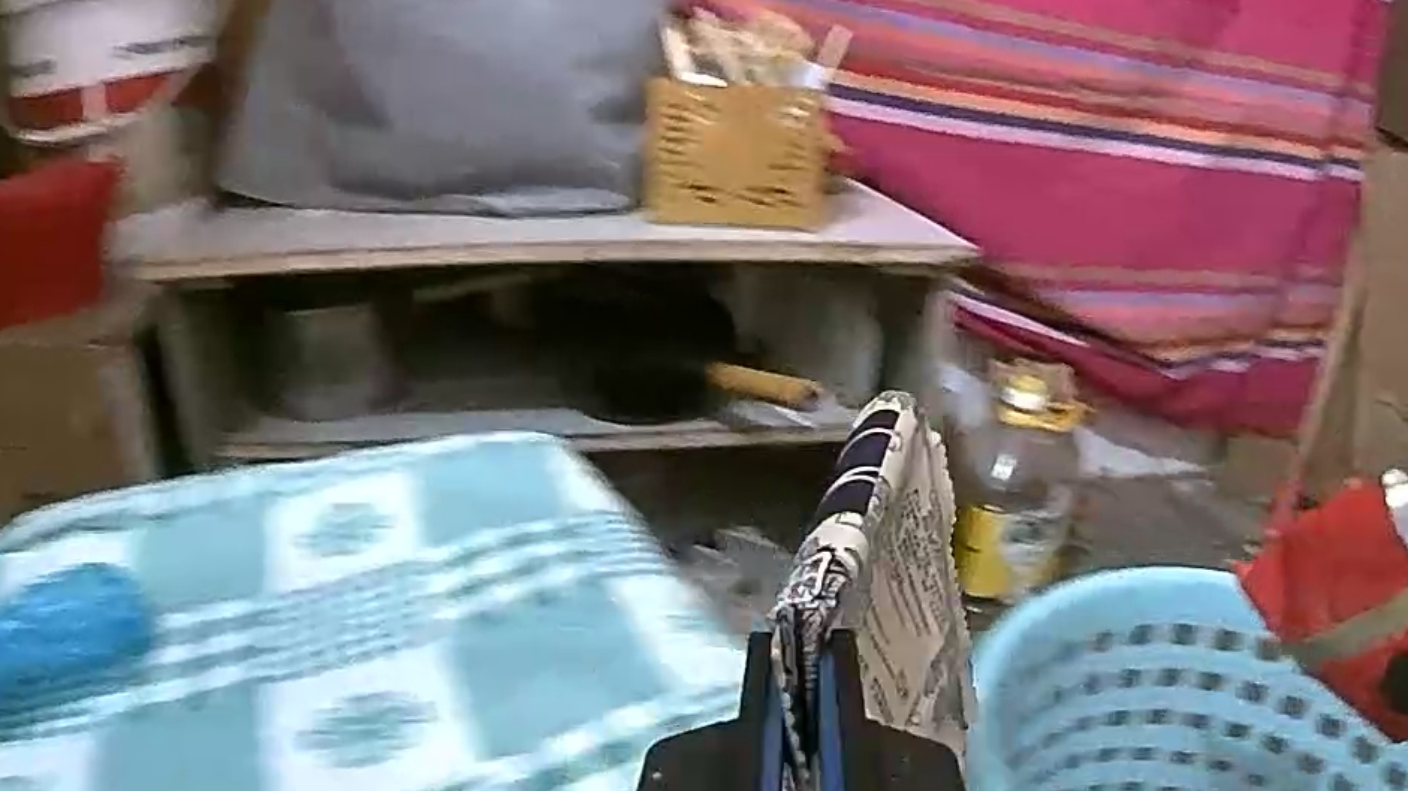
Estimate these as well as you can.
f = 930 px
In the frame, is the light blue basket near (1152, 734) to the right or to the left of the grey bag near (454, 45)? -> Right
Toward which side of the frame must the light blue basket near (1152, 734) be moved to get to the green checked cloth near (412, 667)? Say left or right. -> Left
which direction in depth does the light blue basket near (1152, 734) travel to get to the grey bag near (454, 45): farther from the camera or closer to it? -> Farther
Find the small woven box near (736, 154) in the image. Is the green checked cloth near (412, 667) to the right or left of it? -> Left
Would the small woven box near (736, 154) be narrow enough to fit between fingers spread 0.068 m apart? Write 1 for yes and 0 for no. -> 0
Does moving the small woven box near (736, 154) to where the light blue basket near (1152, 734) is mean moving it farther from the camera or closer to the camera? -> Closer
